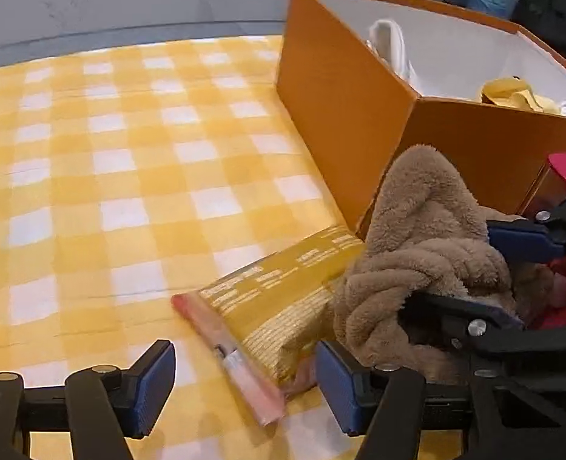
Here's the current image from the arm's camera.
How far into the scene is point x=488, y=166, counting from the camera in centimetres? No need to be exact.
27 centimeters.

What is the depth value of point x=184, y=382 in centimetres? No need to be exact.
21 centimeters.

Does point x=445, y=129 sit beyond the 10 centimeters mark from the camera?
Yep.

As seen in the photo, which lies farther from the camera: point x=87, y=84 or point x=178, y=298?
Point x=87, y=84.

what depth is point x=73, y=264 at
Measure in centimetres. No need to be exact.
24 centimeters.

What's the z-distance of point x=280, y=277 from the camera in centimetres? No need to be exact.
23 centimeters.

